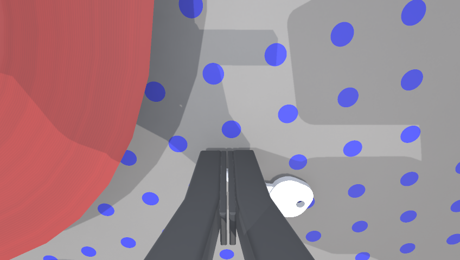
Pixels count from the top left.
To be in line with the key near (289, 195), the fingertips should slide 2.8cm to the right.
